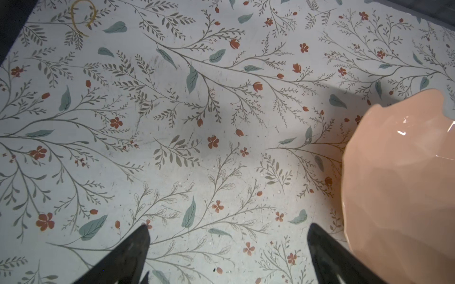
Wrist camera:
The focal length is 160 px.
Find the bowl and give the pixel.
<398, 184>
